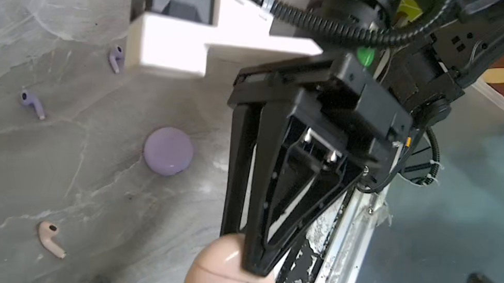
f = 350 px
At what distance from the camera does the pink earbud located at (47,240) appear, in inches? 11.7 inches
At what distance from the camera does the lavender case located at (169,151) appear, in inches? 14.3 inches
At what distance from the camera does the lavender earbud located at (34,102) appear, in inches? 13.8 inches
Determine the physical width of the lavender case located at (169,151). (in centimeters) 4.9 centimeters
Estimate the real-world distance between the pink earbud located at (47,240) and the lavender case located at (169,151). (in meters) 0.122 meters
